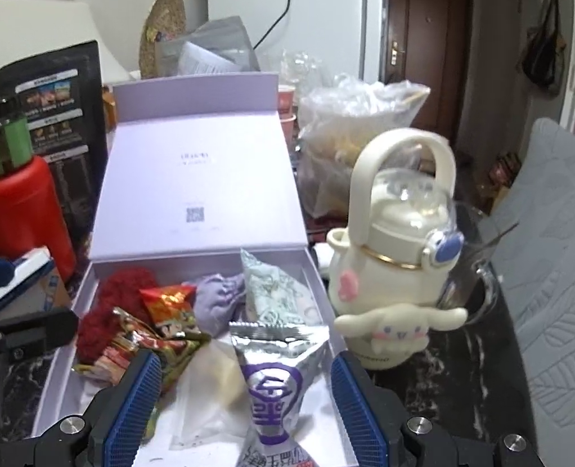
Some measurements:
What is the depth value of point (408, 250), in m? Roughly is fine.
0.22 meters or so.
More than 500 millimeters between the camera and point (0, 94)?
no
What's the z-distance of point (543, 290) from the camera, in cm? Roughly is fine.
I'd estimate 38 centimeters.
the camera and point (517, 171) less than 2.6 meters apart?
yes
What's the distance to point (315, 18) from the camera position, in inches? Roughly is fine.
I'd estimate 33 inches.
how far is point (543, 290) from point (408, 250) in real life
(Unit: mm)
Somewhere around 330 millimeters.
